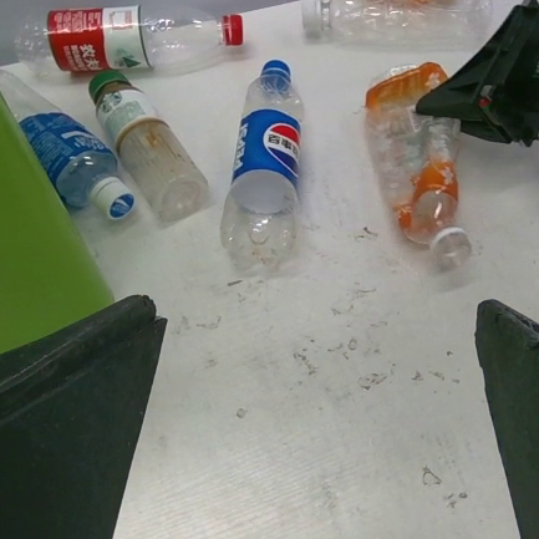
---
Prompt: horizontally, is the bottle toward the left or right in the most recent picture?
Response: Left.

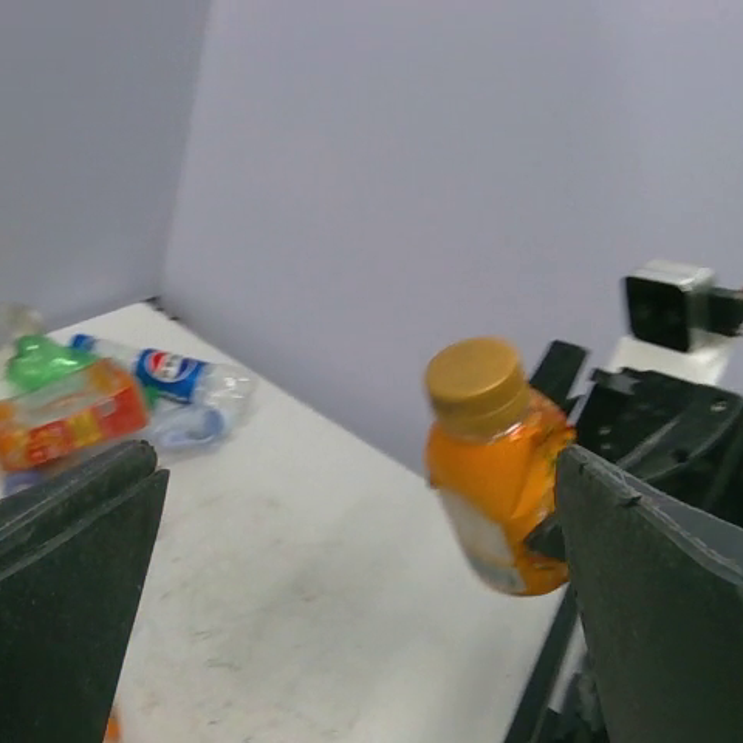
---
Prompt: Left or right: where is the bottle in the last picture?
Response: Right.

